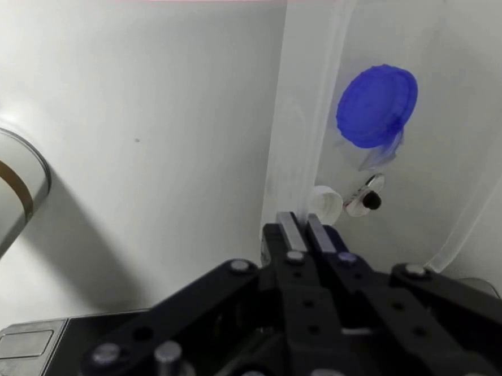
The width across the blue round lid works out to 42 millimetres.
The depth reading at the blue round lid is 223 millimetres.
